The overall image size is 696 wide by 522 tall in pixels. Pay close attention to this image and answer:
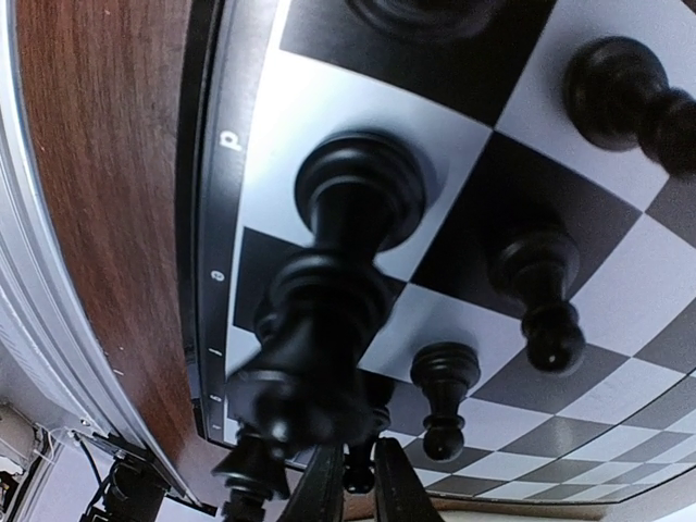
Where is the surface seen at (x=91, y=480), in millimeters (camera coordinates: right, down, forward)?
(-437, 369, 429)

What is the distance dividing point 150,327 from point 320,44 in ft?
0.398

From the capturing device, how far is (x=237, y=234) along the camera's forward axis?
2.58 inches

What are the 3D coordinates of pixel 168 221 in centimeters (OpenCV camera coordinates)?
(-4.8, -1.0, 8.7)

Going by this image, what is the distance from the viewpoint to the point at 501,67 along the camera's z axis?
4.0 cm

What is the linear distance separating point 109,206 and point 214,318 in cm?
4.6

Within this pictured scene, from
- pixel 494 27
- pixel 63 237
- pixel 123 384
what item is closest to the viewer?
pixel 494 27

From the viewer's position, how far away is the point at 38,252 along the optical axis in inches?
4.25

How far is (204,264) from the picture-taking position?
0.238 ft

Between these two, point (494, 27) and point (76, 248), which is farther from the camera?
point (76, 248)

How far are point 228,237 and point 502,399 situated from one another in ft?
0.261

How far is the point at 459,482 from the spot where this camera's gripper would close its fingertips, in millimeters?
81

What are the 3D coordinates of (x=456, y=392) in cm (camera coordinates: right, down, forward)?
(2.1, 2.7, 7.1)

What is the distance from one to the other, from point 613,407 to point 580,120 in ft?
0.313

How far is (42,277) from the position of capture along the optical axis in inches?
4.66

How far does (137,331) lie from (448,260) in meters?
0.124

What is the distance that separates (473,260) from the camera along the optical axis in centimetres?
6.1

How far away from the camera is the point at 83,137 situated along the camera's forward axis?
7.3 cm

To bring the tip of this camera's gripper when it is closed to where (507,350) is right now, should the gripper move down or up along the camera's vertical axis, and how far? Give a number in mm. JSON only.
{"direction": "up", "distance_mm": 34}

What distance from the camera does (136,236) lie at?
0.306 feet

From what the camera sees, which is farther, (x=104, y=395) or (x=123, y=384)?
(x=104, y=395)

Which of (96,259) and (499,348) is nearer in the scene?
(499,348)

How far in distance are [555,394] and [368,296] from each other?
0.076 metres

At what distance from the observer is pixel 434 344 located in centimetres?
7.7

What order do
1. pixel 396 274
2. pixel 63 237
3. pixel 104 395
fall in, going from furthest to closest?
1. pixel 104 395
2. pixel 63 237
3. pixel 396 274

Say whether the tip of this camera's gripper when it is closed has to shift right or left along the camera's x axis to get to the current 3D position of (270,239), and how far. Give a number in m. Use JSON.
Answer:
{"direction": "left", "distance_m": 0.017}

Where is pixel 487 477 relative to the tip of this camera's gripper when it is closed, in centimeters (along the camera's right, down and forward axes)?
(5.7, 4.2, 4.3)
